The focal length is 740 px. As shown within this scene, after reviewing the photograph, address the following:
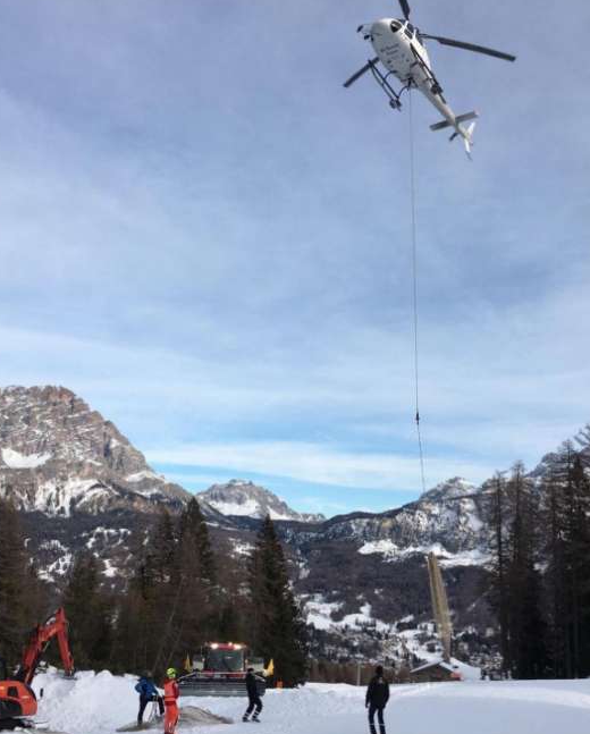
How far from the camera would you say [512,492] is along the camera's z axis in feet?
176

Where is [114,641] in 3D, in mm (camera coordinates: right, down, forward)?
(-15988, 24261, 65654)

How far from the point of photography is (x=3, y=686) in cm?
2010

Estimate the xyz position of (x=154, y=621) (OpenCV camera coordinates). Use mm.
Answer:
(-11633, 21101, 61703)

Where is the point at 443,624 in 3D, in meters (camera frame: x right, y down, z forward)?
(10.12, 17.61, 50.86)

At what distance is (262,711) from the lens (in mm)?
26249

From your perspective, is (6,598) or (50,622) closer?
(50,622)

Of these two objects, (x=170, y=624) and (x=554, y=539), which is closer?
(x=554, y=539)

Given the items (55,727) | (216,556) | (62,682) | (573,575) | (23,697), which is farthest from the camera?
(216,556)

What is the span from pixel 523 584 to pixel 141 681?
3484cm

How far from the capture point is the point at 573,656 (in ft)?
166

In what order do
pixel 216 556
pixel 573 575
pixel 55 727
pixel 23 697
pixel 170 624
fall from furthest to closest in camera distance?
pixel 216 556
pixel 170 624
pixel 573 575
pixel 55 727
pixel 23 697

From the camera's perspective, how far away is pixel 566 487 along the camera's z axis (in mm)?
50649

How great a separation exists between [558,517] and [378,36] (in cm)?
3690

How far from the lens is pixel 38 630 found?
83.2 ft

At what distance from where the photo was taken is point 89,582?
6909cm

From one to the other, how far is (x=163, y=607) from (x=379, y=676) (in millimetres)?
46652

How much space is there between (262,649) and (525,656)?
1877cm

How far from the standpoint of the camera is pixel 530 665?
172 feet

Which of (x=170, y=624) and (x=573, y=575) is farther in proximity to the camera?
(x=170, y=624)

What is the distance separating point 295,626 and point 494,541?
54.0 ft

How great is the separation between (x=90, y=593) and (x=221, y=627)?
13302 millimetres

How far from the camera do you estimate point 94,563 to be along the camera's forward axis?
7622 cm
